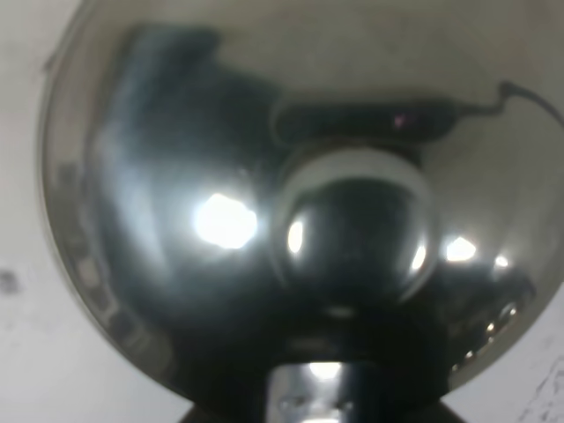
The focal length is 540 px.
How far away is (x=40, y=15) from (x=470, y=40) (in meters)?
0.144

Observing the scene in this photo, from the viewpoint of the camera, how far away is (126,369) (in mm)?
199

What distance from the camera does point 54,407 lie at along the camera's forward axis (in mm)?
200

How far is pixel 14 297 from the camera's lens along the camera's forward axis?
192 mm

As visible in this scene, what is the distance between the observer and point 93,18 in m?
0.180

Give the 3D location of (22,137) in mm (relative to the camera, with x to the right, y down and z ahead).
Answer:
(-88, -25, 182)

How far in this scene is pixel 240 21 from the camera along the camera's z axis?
182 mm

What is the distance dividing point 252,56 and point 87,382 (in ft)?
0.433

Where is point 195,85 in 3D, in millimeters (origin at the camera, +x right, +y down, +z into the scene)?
(-30, -43, 182)

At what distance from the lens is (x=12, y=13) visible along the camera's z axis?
0.172m

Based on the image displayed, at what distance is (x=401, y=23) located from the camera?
18.6 cm

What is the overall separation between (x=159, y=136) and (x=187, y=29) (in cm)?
3.7

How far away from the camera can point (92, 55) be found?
18.1 centimetres

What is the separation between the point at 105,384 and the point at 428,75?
0.162 meters

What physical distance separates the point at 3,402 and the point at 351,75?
6.78 inches

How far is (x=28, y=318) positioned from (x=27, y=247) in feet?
0.086

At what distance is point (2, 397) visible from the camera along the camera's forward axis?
198 mm

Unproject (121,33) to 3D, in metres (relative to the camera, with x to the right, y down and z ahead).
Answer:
(-0.054, -0.060, 0.180)
